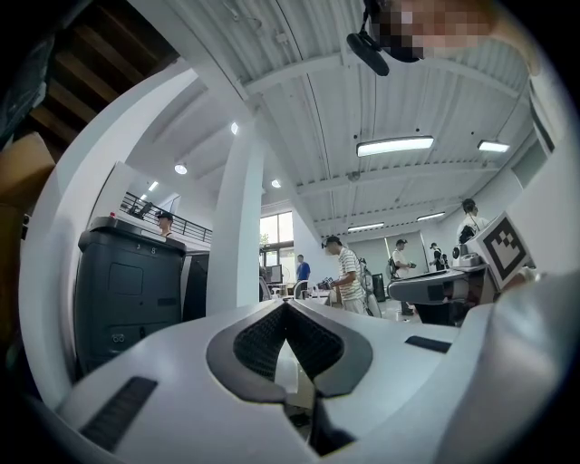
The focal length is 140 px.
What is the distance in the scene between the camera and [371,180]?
2.283 meters

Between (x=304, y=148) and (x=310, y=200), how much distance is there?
1530 millimetres

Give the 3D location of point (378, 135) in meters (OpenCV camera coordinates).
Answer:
(1.319, -1.419, 1.562)

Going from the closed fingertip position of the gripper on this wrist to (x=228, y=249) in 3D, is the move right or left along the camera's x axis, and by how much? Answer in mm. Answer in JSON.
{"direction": "left", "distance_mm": 340}

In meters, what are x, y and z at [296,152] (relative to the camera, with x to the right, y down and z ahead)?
(0.123, -1.217, 1.941)

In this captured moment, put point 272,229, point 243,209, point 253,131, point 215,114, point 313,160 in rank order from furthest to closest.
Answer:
point 272,229
point 215,114
point 313,160
point 253,131
point 243,209

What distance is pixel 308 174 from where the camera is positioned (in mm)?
2420

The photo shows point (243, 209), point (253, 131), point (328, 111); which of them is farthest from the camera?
point (328, 111)

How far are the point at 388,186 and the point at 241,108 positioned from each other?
3.320 metres

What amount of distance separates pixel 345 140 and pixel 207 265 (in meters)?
2.293

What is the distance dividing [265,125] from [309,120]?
1.903 ft

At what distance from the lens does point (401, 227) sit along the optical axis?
4.636 meters

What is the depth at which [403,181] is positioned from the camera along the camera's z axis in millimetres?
2561

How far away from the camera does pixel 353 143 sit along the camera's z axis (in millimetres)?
1699

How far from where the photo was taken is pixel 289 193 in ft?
8.315

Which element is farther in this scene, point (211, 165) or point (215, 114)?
point (211, 165)

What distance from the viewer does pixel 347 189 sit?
2.911 meters

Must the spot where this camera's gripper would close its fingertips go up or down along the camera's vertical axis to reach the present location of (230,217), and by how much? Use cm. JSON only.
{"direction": "up", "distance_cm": 13.5}

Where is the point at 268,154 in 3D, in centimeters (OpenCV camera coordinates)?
(-26.6, -101.9, 166.1)

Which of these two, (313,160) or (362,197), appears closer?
(313,160)

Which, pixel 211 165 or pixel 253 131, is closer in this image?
pixel 253 131

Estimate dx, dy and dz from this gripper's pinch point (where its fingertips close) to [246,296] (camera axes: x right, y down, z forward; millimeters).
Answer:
(-236, 296, 564)

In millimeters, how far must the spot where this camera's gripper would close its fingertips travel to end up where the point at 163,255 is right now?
798

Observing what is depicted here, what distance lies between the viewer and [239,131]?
116.6 cm

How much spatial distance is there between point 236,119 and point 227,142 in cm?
356.6

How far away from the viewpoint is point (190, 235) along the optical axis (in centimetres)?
525.3

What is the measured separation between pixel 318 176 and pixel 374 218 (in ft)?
9.162
